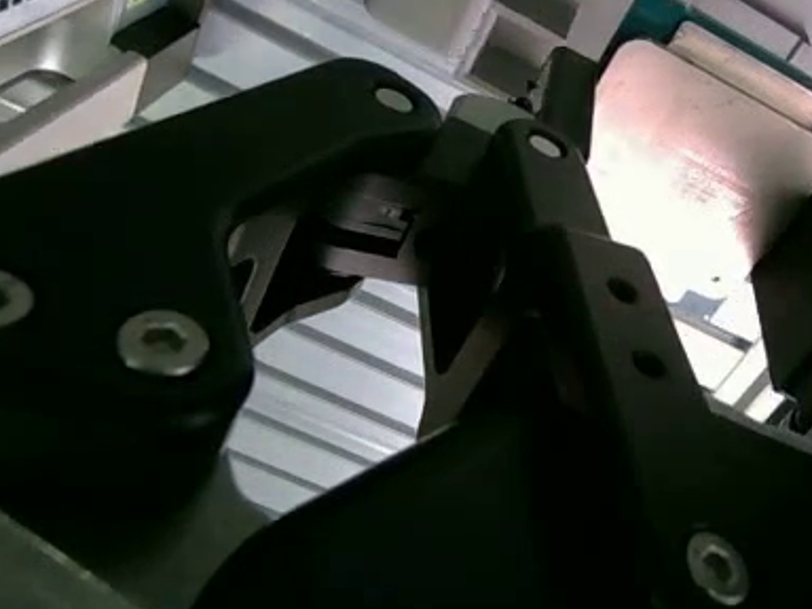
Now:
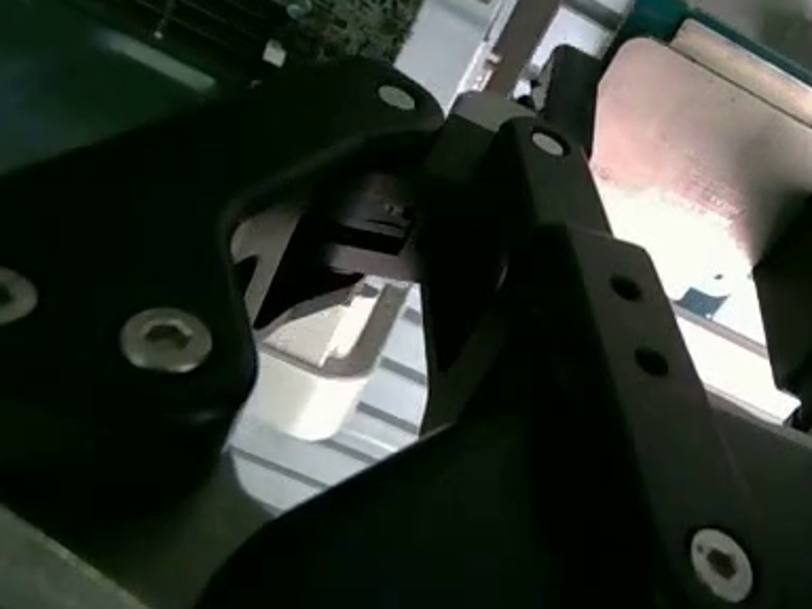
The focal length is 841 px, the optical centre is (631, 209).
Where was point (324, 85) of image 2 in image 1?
on the gripper
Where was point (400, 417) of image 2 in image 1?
hidden
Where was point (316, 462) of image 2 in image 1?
hidden
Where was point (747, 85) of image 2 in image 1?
moved
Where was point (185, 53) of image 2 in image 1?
out of view
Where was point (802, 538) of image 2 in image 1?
on the gripper
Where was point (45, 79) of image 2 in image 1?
out of view
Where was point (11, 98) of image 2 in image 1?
out of view
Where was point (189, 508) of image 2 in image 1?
on the gripper
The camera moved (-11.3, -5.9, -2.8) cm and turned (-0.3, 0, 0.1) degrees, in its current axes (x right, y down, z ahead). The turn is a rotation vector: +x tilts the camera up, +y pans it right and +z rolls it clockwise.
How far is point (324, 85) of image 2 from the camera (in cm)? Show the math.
Match in image 1: it moves with the camera, so can't triangulate
Depth by eye: about 10.5 cm
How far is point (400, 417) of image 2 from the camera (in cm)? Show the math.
Match in image 1: hidden, so can't triangulate
Depth by eye: about 49.3 cm
